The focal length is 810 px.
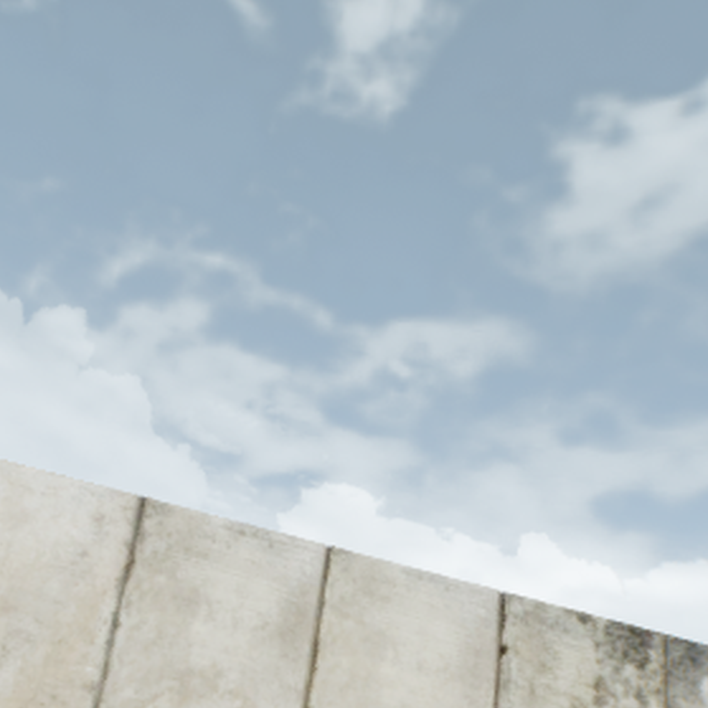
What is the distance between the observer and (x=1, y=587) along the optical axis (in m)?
4.10

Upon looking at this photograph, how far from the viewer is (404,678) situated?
4837mm

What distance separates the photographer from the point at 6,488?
4.33 meters

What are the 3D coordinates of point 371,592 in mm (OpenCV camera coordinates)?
(82, 1518, 4983)

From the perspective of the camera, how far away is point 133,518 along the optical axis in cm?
456

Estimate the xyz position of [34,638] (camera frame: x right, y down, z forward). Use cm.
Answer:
(-175, 157, 406)

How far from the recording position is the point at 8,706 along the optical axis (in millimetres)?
3865

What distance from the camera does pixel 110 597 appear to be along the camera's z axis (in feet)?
14.2

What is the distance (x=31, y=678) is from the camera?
3967 mm

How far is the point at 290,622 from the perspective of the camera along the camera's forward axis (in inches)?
185

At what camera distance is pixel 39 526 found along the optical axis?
4315 millimetres

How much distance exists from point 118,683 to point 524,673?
258cm

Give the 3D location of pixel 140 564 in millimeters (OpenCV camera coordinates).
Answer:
(-1251, 1247, 4464)

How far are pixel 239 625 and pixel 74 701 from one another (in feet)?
3.38

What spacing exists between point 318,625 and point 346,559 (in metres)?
0.46

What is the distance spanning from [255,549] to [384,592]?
0.87 meters

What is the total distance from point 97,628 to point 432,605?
211cm
